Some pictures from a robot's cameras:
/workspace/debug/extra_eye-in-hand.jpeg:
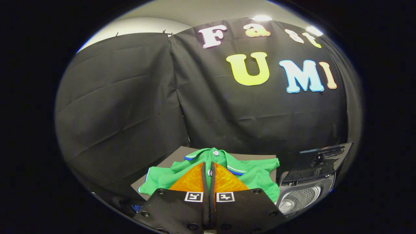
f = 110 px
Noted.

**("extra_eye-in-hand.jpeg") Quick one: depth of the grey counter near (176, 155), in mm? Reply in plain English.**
The grey counter near (176, 155) has a depth from the camera of 379 mm.

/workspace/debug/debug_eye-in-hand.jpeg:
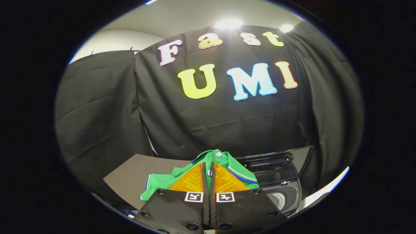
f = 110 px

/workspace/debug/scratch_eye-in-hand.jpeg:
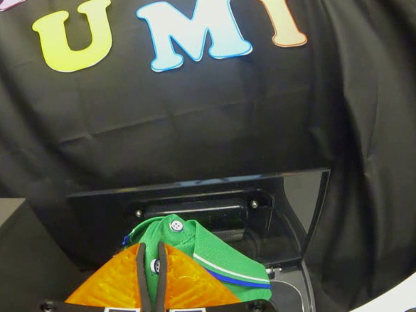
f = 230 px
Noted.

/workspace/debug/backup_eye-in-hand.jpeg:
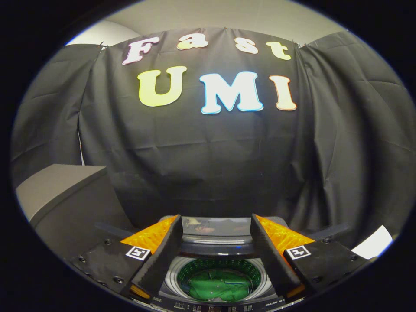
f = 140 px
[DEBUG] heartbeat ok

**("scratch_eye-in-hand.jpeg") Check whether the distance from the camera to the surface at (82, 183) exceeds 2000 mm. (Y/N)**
N

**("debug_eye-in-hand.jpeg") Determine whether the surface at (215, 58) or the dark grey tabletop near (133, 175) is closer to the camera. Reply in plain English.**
Of the surface at (215, 58) and the dark grey tabletop near (133, 175), the one in front from the camera's view is the dark grey tabletop near (133, 175).

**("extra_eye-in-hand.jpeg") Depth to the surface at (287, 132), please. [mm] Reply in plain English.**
The z-distance from the camera to the surface at (287, 132) is 712 mm.

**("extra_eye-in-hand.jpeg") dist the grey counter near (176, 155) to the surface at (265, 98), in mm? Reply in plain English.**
The Euclidean distance from the grey counter near (176, 155) to the surface at (265, 98) measures 739 mm.

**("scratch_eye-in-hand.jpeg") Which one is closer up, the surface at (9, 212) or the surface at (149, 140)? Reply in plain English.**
Checking the surface at (9, 212) against the surface at (149, 140), the one with less depth is the surface at (9, 212).

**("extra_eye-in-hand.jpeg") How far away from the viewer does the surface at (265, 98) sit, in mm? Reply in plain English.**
The surface at (265, 98) is at a depth of 723 mm.

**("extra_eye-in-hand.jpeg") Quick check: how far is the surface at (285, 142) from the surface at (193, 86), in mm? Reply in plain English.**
A straight line from the surface at (285, 142) to the surface at (193, 86) would be 956 mm long.

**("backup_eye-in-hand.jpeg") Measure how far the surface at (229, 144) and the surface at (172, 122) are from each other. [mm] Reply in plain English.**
Measured in 3D, the distance from the surface at (229, 144) to the surface at (172, 122) is 363 mm.

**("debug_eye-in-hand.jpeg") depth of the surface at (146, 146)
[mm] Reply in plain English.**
From where the picture was taken, the surface at (146, 146) is about 875 mm away.

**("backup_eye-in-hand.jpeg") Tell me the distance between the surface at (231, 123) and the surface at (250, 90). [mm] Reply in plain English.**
In the real scene, the surface at (231, 123) and the surface at (250, 90) are separated by 274 mm, point to point.

